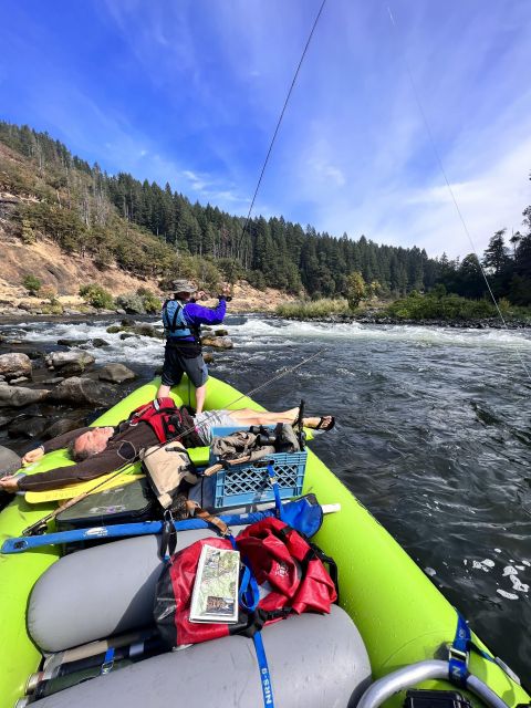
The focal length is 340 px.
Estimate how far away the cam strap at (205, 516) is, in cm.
235.4
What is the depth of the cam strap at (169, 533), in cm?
205.1
